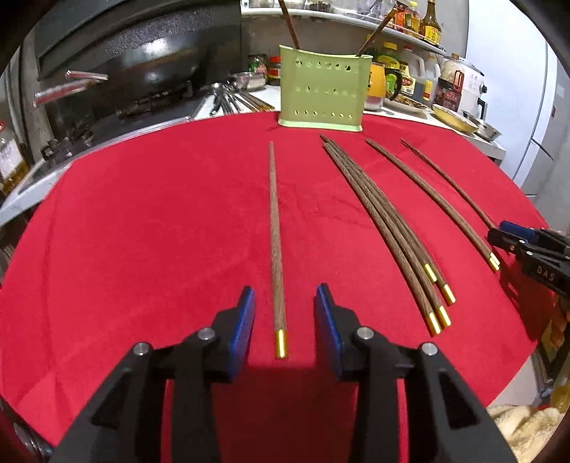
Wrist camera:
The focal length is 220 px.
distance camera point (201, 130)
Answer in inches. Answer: 12.2 in
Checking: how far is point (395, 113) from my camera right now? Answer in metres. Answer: 0.459 m
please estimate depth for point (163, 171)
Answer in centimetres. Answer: 22.9 cm
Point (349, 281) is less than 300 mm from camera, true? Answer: Yes
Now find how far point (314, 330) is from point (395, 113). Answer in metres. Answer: 0.589 m
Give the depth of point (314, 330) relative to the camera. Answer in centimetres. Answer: 11.8 cm
